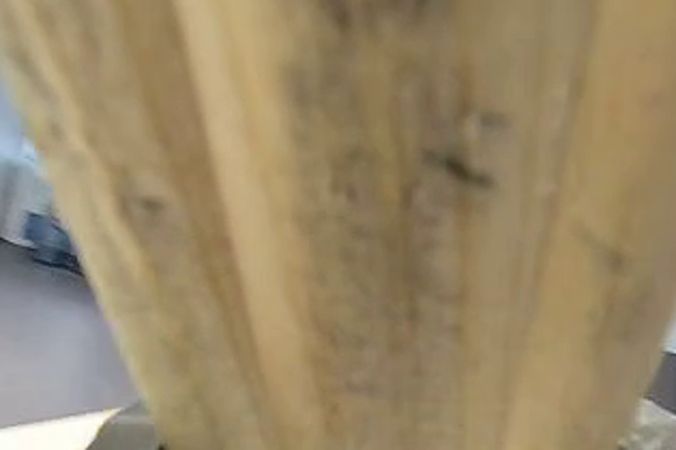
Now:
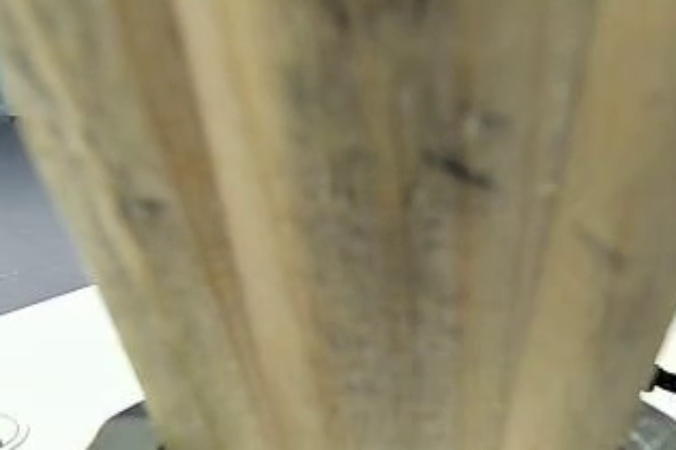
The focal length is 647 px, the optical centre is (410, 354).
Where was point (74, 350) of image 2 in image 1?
out of view
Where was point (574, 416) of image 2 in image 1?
on the gripper
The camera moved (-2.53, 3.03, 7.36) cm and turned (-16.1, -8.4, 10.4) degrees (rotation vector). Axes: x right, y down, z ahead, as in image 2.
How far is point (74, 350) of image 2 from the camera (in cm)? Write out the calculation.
Same point in image 1: out of view, so can't triangulate
Depth by eye ~ 49.0 cm
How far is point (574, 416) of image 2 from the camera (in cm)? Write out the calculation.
Same point in image 1: it moves with the camera, so can't triangulate
Depth by eye ~ 5.7 cm
